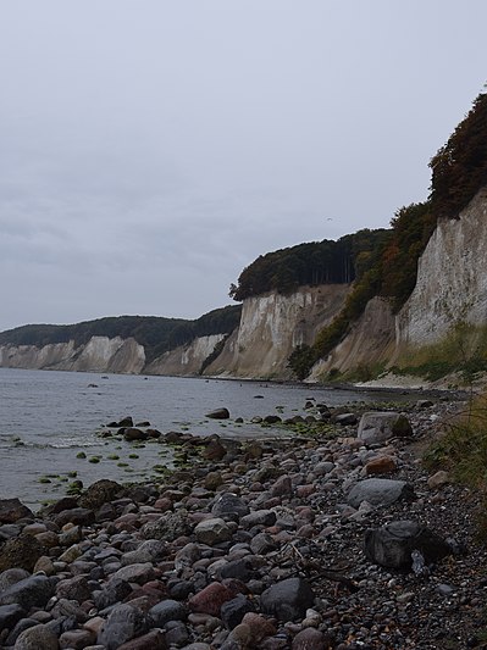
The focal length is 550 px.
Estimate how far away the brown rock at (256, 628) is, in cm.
421.5
